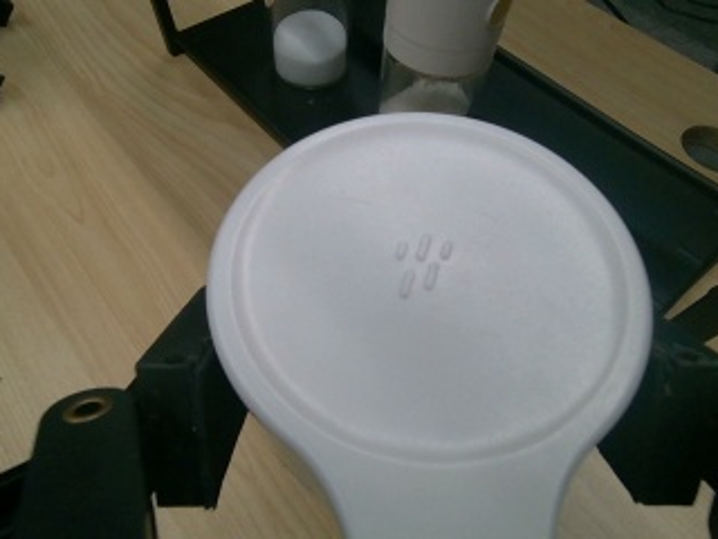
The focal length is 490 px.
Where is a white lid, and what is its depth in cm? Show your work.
Pixel: (431, 304)
Endpoints: (212, 326), (649, 326)
Apparent size = 649 − 212 = 437 px
True size ≈ 5.6 cm
Depth = focal length × true size ÷ apparent size = 490 × 5.6 ÷ 437 = 6.3 cm
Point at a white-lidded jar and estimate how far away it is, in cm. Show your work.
Pixel: (440, 32)
Endpoints: (384, 54), (489, 57)
Apparent size = √((489 − 384)² + (57 − 54)²) = 105 px
True size ≈ 5.3 cm
Depth = focal length × true size ÷ apparent size = 490 × 5.3 ÷ 105 = 24.7 cm
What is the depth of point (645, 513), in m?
0.234
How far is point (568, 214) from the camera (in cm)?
6.9
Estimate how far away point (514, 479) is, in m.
0.054
